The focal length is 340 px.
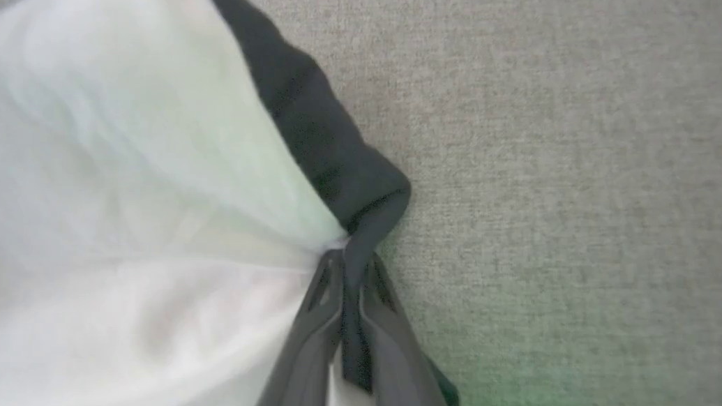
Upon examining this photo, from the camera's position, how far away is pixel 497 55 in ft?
0.353

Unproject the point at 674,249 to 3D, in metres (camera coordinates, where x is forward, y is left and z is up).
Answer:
(0.084, -0.078, -0.011)

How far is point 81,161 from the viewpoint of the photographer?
0.364 feet

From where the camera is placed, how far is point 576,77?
0.335 feet

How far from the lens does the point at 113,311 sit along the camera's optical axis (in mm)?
101

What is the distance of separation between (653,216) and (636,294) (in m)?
0.021

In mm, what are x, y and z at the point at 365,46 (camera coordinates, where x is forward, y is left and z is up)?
(115, -2, 52)

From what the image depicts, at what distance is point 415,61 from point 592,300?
0.275ft

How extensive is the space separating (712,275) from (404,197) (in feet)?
0.253

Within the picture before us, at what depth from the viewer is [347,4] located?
0.122 meters

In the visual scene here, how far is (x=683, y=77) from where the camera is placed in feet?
0.322

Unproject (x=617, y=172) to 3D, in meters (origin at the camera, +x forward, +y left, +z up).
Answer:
(0.092, -0.068, 0.008)

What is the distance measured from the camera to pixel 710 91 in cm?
9.6

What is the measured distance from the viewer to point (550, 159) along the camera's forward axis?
9.5 cm

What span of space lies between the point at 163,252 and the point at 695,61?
0.170 meters

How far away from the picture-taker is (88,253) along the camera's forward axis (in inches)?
4.19

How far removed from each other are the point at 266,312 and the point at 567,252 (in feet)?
0.270

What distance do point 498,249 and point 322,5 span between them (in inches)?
4.03
